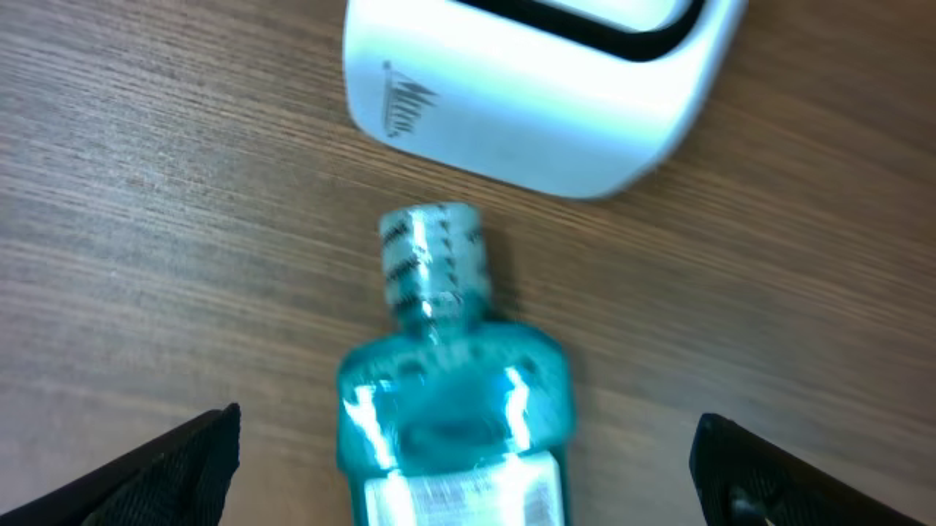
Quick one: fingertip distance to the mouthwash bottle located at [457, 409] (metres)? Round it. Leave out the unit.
0.04
